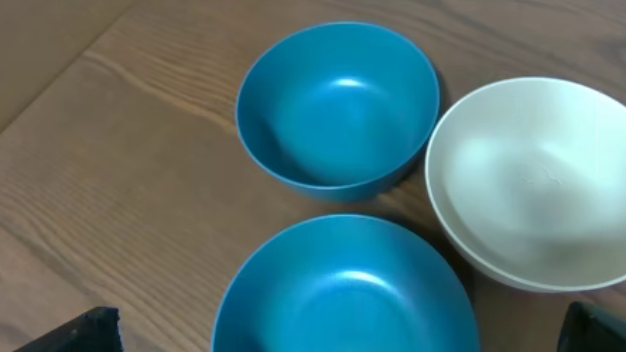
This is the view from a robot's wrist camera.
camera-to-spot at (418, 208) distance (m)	0.387
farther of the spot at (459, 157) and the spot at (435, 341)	spot at (459, 157)
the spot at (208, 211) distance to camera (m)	0.418
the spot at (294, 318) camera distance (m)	0.353
